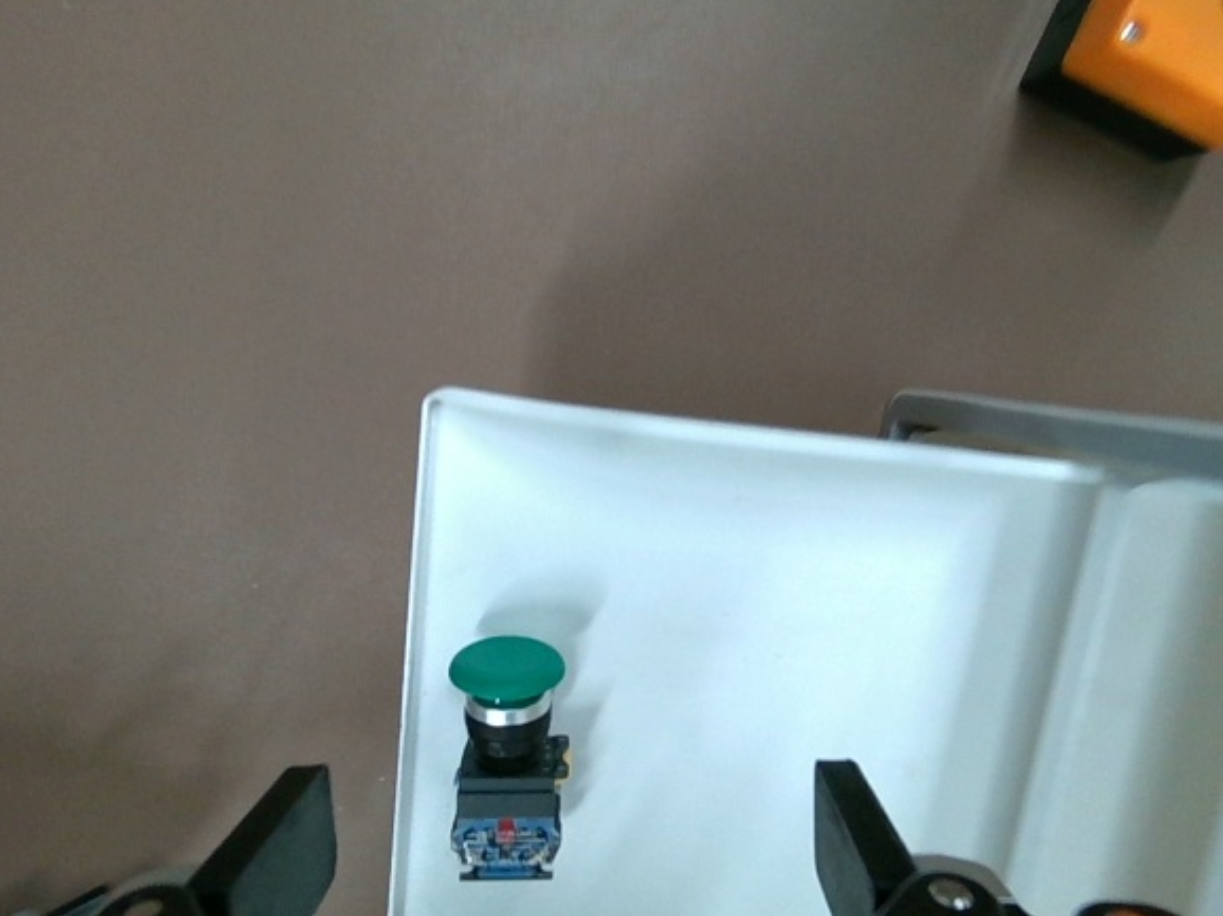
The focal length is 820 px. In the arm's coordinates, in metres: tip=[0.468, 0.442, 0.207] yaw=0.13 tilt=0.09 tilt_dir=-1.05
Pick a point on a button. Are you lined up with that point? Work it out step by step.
Button: at (504, 756)
Spot straight below the gripper: (579, 581)
Error right in the image ≈ -0.026 m
Error up in the image ≈ -0.050 m
Image right, in the arm's axes = (cos(yaw), sin(yaw)) = (cos(0.13), sin(0.13)) = (0.992, 0.130)
Image up, in the arm's axes = (-sin(yaw), cos(yaw)) = (-0.130, 0.992)
Move = error right × image right + error up × image up = -0.026 × (0.992, 0.130) + (-0.050) × (-0.130, 0.992) = (-0.019, -0.053) m
New position = tip + move = (0.468, 0.442) + (-0.019, -0.053) = (0.449, 0.389) m
Distance to move = √((-0.019)² + (-0.053)²) = 0.056 m
Lined up (within 0.02 m)? 0.056 ≥ 0.02, so no
